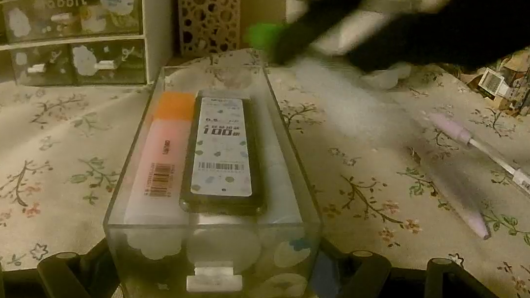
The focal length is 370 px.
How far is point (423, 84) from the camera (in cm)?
33.9
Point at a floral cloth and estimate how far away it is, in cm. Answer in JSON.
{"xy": [16, 187], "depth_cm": 19.3}
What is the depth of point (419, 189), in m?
0.19
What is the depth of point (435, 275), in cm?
7.4
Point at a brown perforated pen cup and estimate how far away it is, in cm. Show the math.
Position in the image: (210, 7)
Opposite edges: (178, 14), (240, 14)
Size in the image = 240 − 178 = 62 px
True size ≈ 6.7 cm
Depth = focal length × true size / size in the image = 370 × 6.7 / 62 = 40.0 cm
